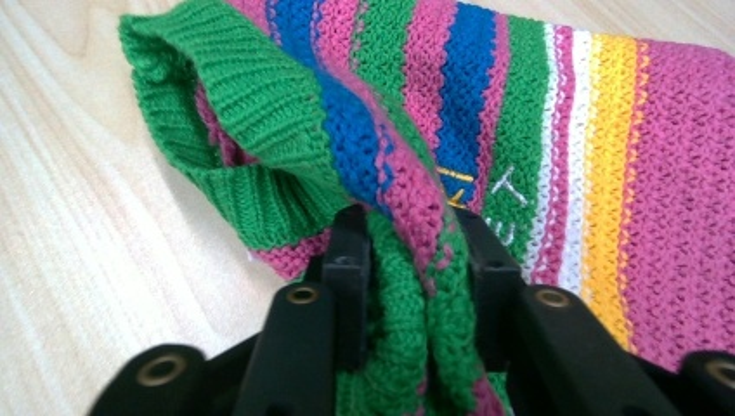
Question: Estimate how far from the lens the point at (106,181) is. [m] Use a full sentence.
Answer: The estimated depth of the point at (106,181) from the camera is 0.124 m.

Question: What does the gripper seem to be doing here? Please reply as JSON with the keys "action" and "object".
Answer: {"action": "gripping", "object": "knitted fabric item"}

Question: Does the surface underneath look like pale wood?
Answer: Yes, the surface looks like pale wood.

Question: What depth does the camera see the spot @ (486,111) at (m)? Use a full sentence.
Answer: Judging by eye, the spot @ (486,111) is 0.097 m from the camera.

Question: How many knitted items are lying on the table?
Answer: There is one knitted item on the table.

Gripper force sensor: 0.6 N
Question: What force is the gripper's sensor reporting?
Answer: The gripper's force sensor is reporting 0.6 N.

